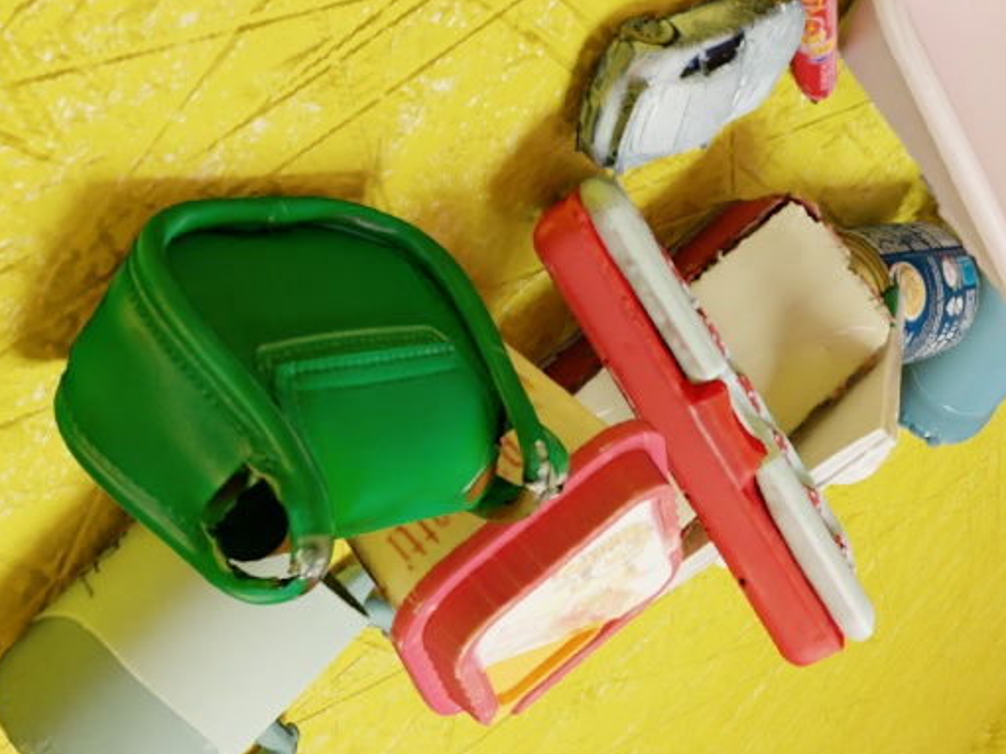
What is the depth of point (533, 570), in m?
0.597
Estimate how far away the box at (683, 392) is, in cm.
69.1
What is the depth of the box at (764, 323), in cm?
76.7
